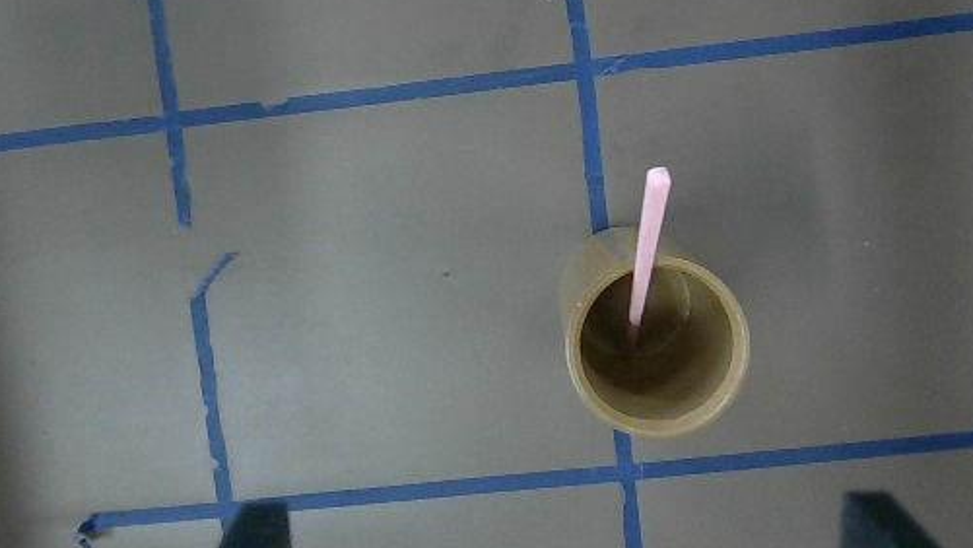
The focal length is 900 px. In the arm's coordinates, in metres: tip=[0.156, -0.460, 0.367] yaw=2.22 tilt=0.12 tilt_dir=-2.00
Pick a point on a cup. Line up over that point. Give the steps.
Cup: at (665, 385)
Where the gripper would land: (552, 283)
Error right in the picture ≈ 0.056 m
Error up in the picture ≈ -0.045 m
Picture right, in the arm's axes = (cos(yaw), sin(yaw)) = (cos(2.22), sin(2.22)) = (-0.605, 0.797)
Picture up, in the arm's axes = (-sin(yaw), cos(yaw)) = (-0.797, -0.605)
Move = error right × picture right + error up × picture up = 0.056 × (-0.605, 0.797) + (-0.045) × (-0.797, -0.605) = (0.002, 0.072) m
Goal = tip + move = (0.156, -0.460) + (0.002, 0.072) = (0.158, -0.388) m
Length of the move = √(0.002² + 0.072²) = 0.072 m
Lined up before moving (within 0.02 m)? 0.072 ≥ 0.02, so no
